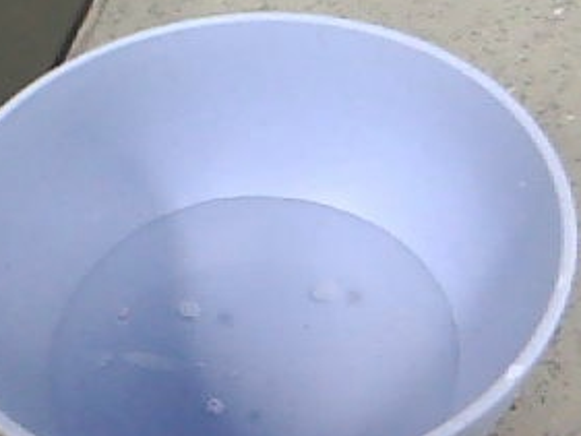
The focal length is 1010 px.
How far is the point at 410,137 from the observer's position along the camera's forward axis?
0.951ft

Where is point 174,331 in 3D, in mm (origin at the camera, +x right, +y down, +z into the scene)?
(-33, 32, 286)

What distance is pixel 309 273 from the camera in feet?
0.99

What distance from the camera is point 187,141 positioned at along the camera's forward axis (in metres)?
0.30

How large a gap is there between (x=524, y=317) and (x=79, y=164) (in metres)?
0.12

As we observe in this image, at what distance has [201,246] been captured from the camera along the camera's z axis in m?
0.30

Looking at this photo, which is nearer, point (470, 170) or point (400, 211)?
point (470, 170)

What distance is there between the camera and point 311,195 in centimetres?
31.0

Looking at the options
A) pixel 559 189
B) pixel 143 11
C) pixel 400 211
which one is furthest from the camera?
pixel 143 11

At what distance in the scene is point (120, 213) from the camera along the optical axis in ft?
0.97

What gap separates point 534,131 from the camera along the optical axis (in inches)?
9.76

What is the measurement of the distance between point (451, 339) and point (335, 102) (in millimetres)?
75

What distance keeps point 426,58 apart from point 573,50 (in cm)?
12.7

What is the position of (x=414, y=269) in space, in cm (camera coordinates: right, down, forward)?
(3.5, 1.5, 29.6)

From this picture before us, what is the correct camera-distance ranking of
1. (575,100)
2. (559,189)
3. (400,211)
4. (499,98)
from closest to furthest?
(559,189) → (499,98) → (400,211) → (575,100)

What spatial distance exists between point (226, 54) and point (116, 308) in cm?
7.9

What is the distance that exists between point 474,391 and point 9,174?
129 millimetres

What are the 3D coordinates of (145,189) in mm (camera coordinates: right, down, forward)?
(-43, -9, 298)

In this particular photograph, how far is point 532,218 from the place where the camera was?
0.803ft

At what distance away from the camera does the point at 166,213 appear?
305 millimetres

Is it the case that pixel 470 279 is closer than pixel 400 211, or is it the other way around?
pixel 470 279

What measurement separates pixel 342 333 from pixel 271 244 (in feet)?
0.12
